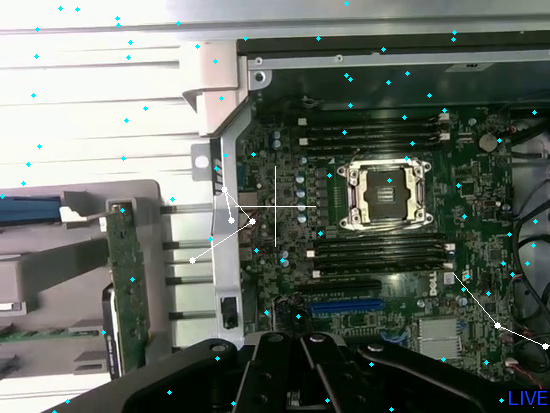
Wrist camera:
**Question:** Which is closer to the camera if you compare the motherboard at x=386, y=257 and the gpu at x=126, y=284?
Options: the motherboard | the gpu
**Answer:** the gpu

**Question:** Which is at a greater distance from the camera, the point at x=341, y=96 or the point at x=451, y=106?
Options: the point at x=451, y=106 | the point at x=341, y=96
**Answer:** the point at x=451, y=106

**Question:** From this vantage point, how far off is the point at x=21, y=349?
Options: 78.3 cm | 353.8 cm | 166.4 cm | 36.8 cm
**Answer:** 36.8 cm

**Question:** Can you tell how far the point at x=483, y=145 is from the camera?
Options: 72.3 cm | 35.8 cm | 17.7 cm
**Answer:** 35.8 cm

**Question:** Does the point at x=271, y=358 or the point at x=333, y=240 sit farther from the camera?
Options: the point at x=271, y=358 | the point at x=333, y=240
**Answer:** the point at x=333, y=240

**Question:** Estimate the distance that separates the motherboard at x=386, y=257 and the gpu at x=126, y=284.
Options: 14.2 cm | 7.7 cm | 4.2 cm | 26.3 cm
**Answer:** 26.3 cm

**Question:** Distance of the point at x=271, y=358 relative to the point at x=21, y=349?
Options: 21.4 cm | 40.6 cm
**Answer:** 40.6 cm

